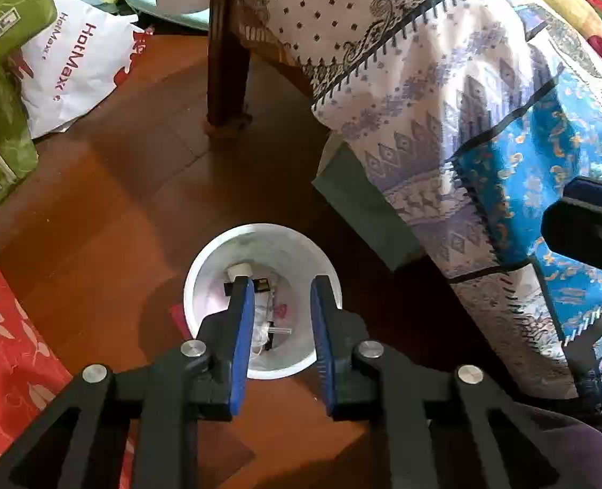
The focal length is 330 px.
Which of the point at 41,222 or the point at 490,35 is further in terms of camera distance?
the point at 41,222

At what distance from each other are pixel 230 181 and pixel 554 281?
54.4 centimetres

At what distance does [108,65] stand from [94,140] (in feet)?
0.540

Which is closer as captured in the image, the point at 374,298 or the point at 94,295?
the point at 94,295

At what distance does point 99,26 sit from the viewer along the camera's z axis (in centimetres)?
43.2

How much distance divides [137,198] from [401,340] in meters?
0.565

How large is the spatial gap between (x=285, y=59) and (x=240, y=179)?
330 mm

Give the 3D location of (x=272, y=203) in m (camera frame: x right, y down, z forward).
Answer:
(-0.053, -0.076, 0.611)

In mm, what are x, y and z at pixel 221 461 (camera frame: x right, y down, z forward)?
(-130, 386, 471)

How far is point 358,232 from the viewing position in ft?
2.037

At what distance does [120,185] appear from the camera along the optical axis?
0.544 m

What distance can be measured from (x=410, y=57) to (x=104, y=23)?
591 mm

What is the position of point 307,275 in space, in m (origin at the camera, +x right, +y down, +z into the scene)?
(0.009, 0.043, 0.443)

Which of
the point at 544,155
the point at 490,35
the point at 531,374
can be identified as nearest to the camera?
the point at 490,35

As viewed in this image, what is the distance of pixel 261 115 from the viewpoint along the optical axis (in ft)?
2.153

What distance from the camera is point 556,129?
0.203 meters

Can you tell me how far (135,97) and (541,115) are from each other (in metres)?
0.718

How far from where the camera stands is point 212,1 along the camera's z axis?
0.332 metres

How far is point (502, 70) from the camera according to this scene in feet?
0.640

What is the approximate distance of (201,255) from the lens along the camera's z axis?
0.364 m

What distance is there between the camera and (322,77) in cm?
27.0

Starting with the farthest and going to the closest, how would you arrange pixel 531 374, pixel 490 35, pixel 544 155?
pixel 531 374, pixel 544 155, pixel 490 35

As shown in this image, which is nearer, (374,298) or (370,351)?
(370,351)
